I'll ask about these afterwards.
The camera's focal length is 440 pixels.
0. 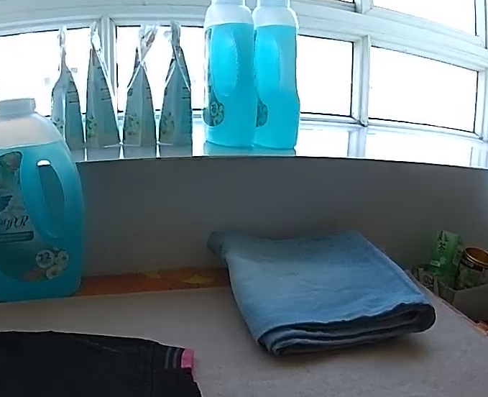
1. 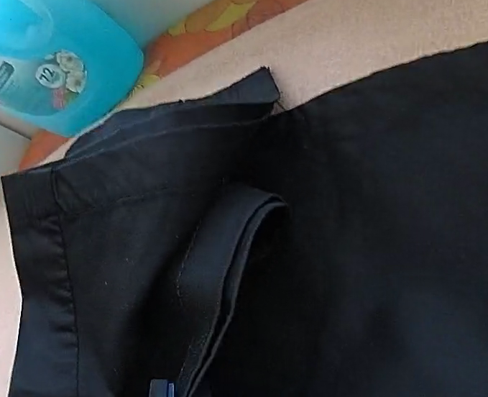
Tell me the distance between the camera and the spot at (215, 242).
13.6cm
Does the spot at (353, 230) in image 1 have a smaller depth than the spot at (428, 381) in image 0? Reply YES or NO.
YES
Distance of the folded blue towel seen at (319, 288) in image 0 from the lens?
57.2cm
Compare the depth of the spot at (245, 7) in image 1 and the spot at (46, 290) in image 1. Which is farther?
the spot at (245, 7) in image 1
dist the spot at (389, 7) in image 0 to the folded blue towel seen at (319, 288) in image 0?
141.5cm
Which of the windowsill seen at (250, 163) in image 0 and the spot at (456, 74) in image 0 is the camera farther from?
the spot at (456, 74) in image 0
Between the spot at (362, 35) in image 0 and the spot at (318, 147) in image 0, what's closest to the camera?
the spot at (318, 147) in image 0
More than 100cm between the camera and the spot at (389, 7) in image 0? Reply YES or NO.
YES
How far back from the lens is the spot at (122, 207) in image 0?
65.1cm
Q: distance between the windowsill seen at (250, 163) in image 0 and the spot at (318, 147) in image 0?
19.3cm
